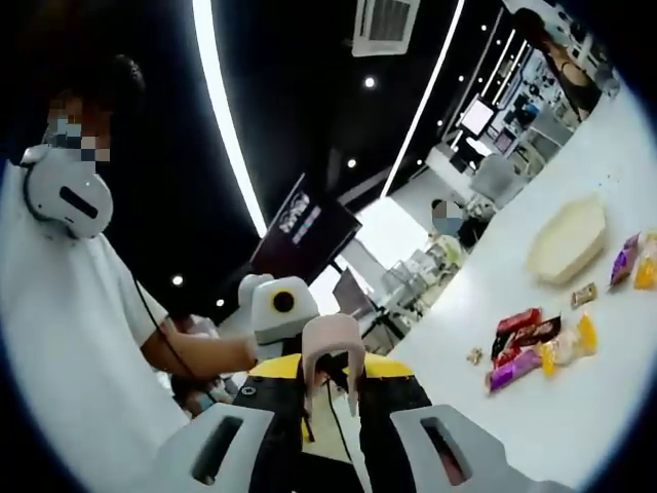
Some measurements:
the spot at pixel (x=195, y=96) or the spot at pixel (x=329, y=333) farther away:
spot at pixel (x=195, y=96)
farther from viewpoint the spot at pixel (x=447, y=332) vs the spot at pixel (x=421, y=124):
spot at pixel (x=421, y=124)
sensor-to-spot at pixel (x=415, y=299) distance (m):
2.60
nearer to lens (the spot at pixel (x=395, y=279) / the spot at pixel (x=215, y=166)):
spot at pixel (x=215, y=166)
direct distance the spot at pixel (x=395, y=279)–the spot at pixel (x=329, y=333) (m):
3.10
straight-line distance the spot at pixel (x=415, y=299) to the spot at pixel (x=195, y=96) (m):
3.37
